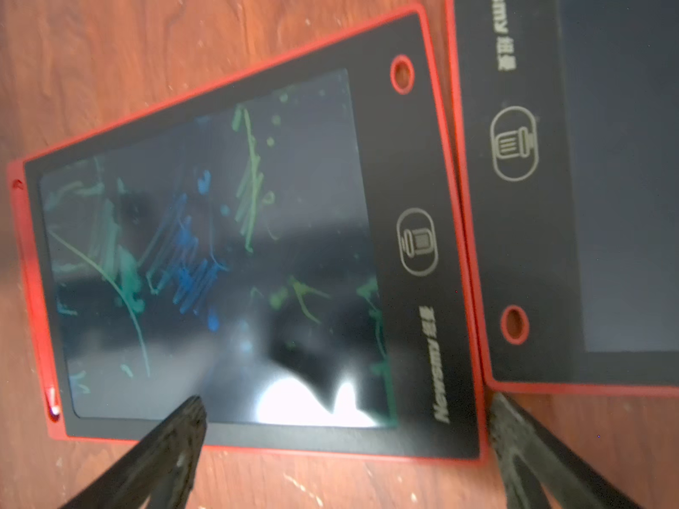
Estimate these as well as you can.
Prompt: From this vantage point, how far off is the spot at pixel <262, 32>?
A. 2.7 cm
B. 1.3 cm
C. 11.0 cm
D. 5.4 cm
Response: C

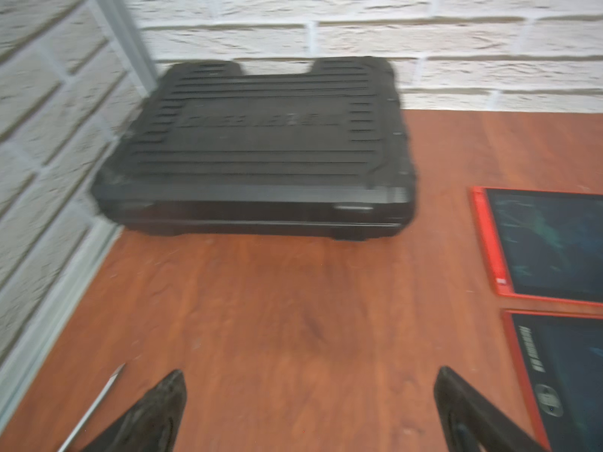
Prompt: From this vantage point, how far off is the ribbed black plastic case at <254, 149>?
A. 29.9 cm
B. 65.7 cm
C. 317.5 cm
D. 144.5 cm
Response: A

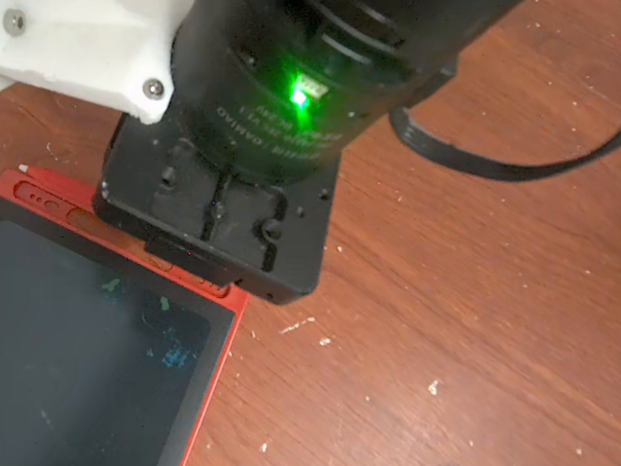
Prompt: From this vantage point, how far off is the spot at pixel <164, 67>?
A. 14.0 cm
B. 24.4 cm
C. 74.6 cm
D. 42.7 cm
Response: A

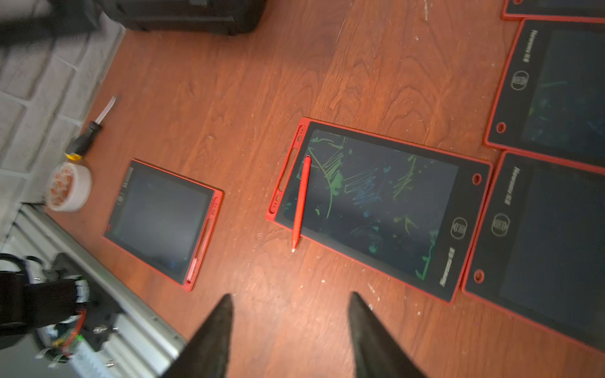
Prompt: From this vantage point, how far off is the writing tablet at <377, 203>?
A. 25.0 cm
B. 10.6 cm
C. 38.3 cm
D. 16.3 cm
Response: A

